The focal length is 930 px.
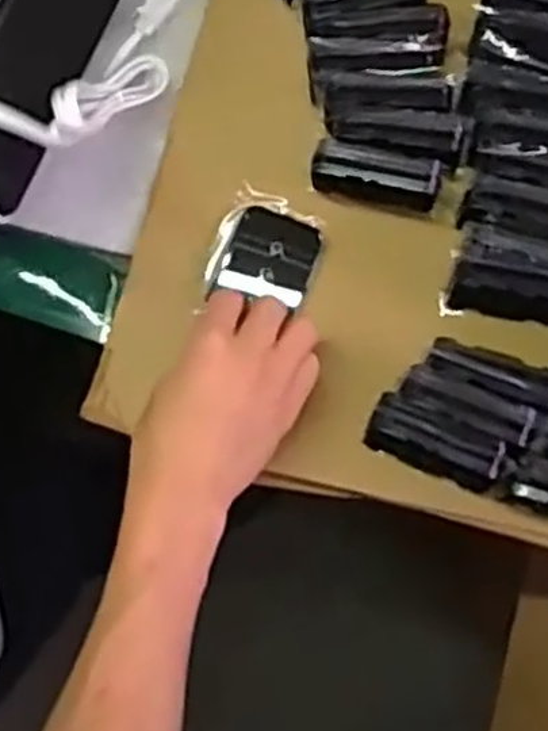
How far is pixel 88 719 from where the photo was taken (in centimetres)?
45.1

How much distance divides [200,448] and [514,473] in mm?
178

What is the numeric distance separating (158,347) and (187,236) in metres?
0.08

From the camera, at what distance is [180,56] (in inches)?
24.99

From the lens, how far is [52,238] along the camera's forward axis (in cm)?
65.7

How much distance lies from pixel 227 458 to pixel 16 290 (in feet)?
0.73

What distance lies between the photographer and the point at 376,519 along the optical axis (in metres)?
1.66

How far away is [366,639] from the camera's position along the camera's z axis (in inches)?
62.05

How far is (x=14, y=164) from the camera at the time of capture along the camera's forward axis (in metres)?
0.55

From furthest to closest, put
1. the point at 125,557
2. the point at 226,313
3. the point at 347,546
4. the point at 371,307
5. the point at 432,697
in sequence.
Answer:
the point at 347,546
the point at 432,697
the point at 371,307
the point at 226,313
the point at 125,557

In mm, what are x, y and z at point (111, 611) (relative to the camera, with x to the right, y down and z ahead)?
(-75, 112, 483)

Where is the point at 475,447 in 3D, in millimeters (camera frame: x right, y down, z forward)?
(117, 46, 547)

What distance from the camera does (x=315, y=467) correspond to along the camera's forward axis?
60.3 centimetres

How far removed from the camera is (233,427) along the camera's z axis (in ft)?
1.75

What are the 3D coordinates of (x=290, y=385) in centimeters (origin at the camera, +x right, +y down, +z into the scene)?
(1.0, 0.9, 55.4)

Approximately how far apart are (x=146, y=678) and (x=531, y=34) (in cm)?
42.1

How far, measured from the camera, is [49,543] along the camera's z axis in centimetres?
67.9

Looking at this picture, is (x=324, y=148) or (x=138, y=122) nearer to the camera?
(x=324, y=148)

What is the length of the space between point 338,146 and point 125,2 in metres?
0.20

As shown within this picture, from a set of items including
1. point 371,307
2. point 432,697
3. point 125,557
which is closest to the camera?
point 125,557

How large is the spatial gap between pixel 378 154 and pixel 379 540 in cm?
116.2

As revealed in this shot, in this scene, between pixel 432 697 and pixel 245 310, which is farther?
pixel 432 697
